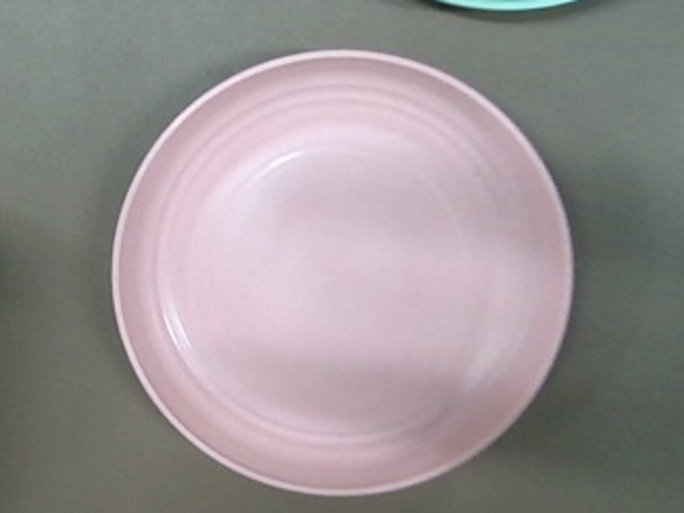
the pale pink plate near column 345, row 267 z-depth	37.3 cm
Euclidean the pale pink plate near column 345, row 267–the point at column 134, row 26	14.2 cm
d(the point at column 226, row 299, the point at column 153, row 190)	6.1 cm
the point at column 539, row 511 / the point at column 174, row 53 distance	27.7 cm
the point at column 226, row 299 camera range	37.5 cm
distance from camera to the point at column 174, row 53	35.3 cm
